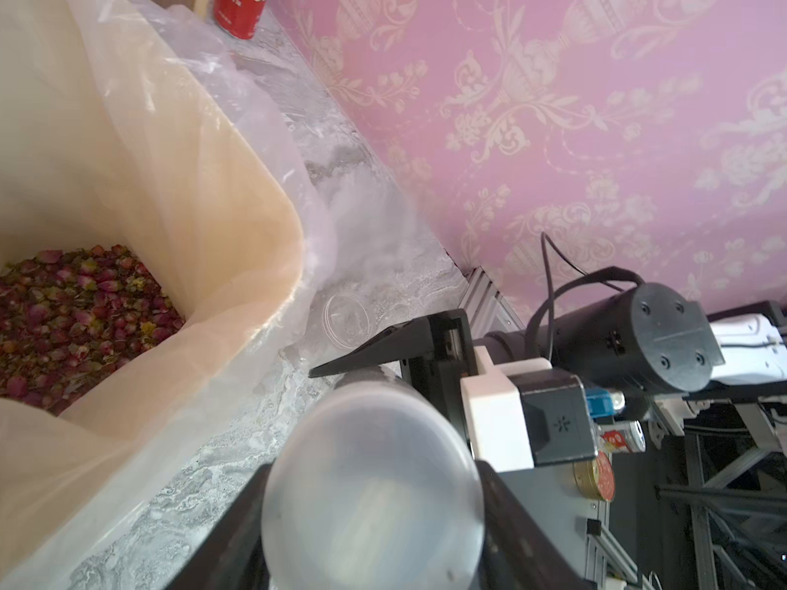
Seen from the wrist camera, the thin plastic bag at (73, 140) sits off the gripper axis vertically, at 2.8 inches up.
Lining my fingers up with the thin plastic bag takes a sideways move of 8.2 inches left.
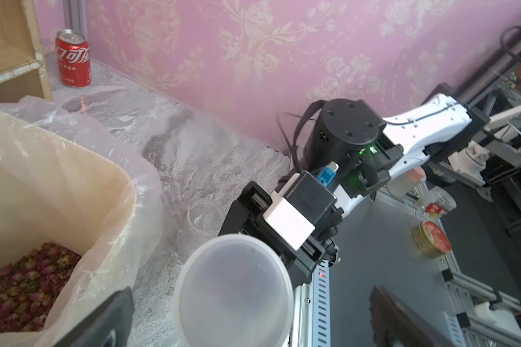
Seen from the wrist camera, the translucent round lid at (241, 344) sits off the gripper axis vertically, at 1.4 inches down.
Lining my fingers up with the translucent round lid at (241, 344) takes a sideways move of 0.2 inches left.
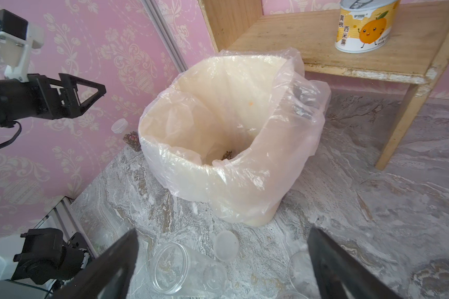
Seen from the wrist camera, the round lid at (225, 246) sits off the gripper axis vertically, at 10.8 inches down.
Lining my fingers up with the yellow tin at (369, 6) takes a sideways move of 8.2 inches right.
